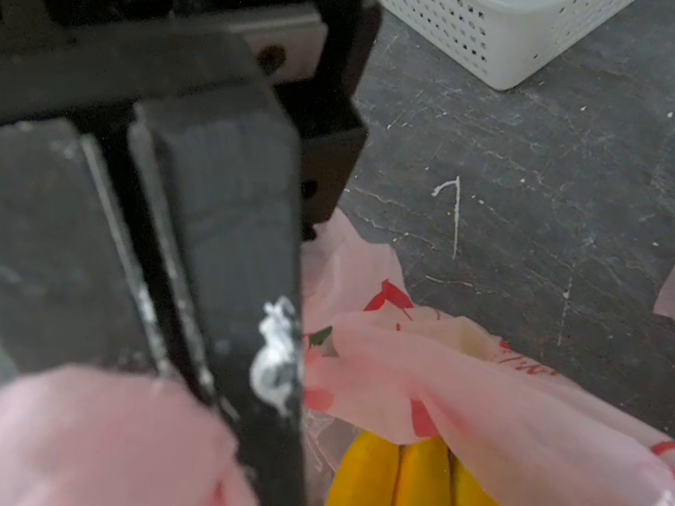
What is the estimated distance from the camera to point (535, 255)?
389mm

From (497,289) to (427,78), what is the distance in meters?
0.20

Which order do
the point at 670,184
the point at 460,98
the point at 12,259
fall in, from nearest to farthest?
1. the point at 12,259
2. the point at 670,184
3. the point at 460,98

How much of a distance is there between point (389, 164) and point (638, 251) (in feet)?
0.61

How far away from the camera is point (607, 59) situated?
0.47 m

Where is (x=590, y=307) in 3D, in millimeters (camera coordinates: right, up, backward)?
(163, -36, -365)

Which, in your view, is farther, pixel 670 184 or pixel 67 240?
pixel 670 184

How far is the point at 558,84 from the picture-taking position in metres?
0.46

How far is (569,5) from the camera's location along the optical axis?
1.299 ft

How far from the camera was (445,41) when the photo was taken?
0.47 metres

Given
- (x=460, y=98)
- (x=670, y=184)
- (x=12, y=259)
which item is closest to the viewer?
(x=12, y=259)

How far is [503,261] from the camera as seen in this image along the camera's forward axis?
15.32 inches

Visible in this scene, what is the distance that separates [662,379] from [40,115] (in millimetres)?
371

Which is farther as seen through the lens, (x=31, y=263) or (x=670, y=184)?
(x=670, y=184)

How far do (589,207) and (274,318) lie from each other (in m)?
0.39

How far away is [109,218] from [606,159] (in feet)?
1.41

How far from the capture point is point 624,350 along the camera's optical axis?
349 mm

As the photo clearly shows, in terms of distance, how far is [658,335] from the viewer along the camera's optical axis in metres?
0.35

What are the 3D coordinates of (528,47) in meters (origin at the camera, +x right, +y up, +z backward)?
(0.132, 0.133, -0.416)

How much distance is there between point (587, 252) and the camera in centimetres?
38.6

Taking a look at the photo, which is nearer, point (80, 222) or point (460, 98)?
point (80, 222)

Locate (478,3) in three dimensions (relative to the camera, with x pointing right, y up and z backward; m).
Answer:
(0.087, 0.147, -0.374)

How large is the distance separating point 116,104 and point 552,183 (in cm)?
40.0
